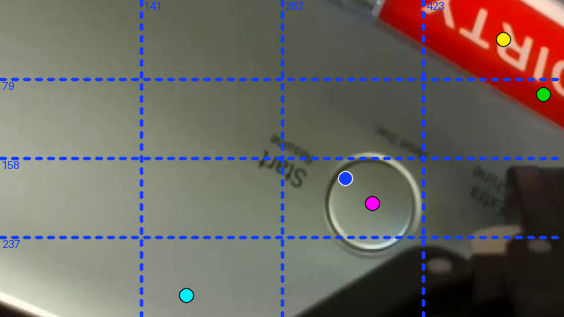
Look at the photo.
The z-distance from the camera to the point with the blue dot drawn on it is 16.4 cm.
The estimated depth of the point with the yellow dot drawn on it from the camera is 19.9 cm.
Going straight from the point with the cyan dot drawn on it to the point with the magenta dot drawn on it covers 4.4 cm.
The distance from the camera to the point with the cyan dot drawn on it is 15.4 cm.
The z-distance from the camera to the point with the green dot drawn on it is 19.7 cm.
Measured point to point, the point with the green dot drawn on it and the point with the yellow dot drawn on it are 2.0 cm apart.
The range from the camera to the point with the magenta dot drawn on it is 16.4 cm.
